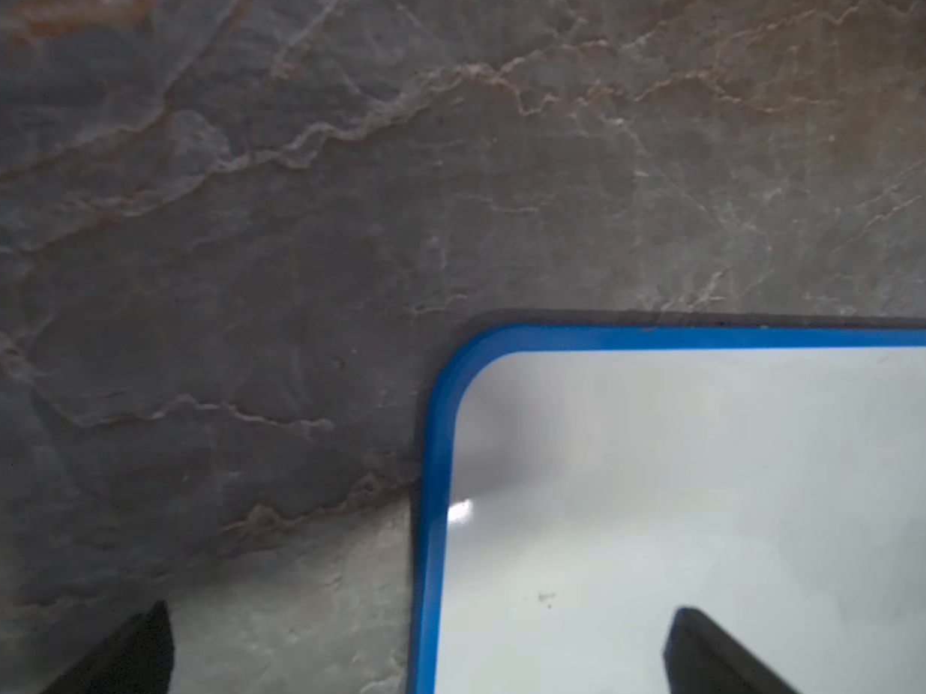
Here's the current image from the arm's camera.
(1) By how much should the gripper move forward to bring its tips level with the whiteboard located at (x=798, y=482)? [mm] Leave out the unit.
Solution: 65
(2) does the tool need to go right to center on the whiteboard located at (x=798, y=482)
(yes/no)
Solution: Yes.
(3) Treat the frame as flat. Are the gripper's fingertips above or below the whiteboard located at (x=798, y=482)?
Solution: Below.
